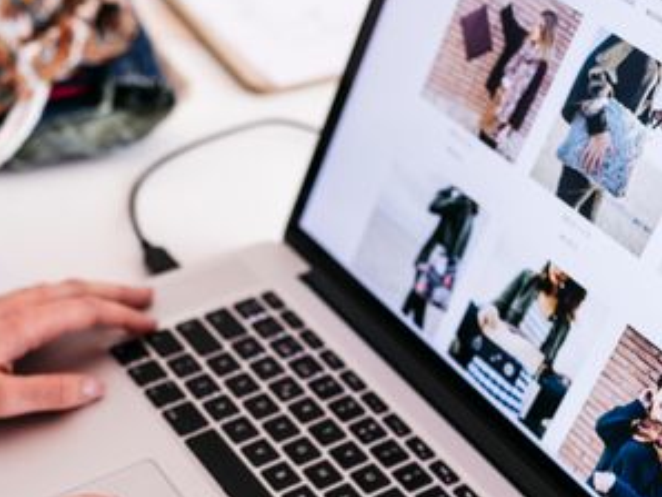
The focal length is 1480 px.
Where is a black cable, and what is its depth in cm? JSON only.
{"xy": [154, 249], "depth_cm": 87.0}
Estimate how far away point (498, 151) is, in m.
0.723
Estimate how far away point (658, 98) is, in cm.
65.2
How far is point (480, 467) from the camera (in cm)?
73.3
